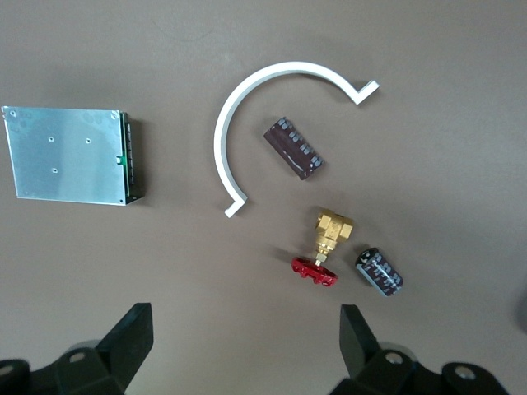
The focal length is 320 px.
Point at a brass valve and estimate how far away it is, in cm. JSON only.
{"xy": [322, 247], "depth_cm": 33.5}
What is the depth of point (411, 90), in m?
0.315
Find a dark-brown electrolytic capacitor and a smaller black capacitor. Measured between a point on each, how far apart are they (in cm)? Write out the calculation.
Dark-brown electrolytic capacitor: pixel (294, 147), depth ≈ 31.5 cm
Smaller black capacitor: pixel (379, 271), depth ≈ 33.5 cm
Gap across the image ≈ 15.7 cm
Depth gap = 33.5 - 31.5 = 2.0 cm
Total distance = sqrt(gap across the image^2 + depth gap^2) = sqrt(15.7^2 + 2.0^2) = 15.8 cm
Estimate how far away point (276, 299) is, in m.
0.387
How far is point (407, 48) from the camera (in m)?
0.307
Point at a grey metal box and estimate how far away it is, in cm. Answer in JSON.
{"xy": [71, 155], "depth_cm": 33.1}
